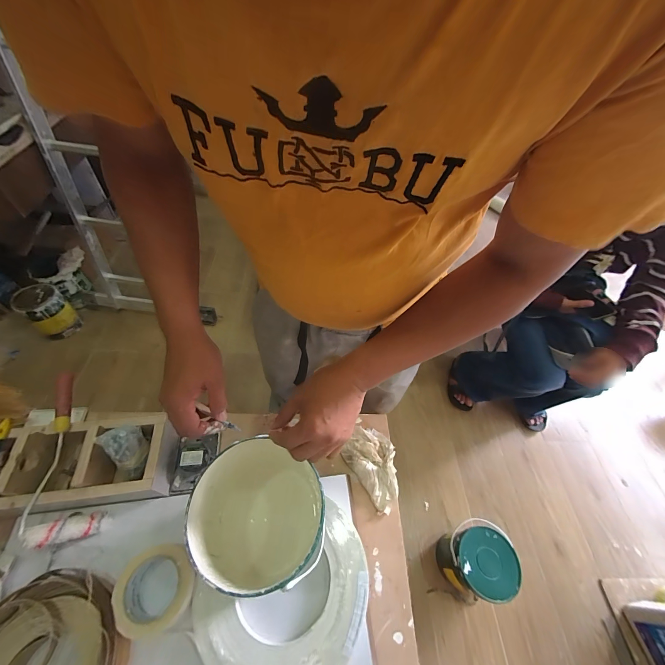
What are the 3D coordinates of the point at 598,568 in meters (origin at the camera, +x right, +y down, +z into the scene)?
(0.913, 0.811, 1.015)

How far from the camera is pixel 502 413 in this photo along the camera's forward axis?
1.355 m

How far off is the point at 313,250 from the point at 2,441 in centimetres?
68.5

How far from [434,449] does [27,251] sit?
2.041 m

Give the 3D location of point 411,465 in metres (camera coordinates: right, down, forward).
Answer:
(0.313, 0.527, 1.170)

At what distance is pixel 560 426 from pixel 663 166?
1503 mm

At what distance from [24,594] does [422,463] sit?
111.2 centimetres

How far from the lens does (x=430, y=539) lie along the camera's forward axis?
3.383ft

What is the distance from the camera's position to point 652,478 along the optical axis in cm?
121.0

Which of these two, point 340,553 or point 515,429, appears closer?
point 340,553

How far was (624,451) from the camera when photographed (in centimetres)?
130.5

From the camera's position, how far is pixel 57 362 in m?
1.301

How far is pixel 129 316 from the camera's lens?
1.497 meters

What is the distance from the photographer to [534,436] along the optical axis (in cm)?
128.6

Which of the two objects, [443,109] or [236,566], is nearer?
[443,109]

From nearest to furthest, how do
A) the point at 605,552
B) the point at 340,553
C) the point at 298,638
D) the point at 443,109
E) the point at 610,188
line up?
1. the point at 443,109
2. the point at 610,188
3. the point at 298,638
4. the point at 340,553
5. the point at 605,552

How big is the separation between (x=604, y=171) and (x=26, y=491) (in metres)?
0.860

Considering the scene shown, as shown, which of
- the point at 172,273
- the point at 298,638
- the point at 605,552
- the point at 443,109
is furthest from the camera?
the point at 605,552

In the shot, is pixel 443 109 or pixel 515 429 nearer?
pixel 443 109

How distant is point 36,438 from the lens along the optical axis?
0.536m

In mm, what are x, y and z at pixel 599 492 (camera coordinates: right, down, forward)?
(1052, 631, 1163)

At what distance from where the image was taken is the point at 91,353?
1.355 metres

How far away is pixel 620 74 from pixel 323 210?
0.661ft
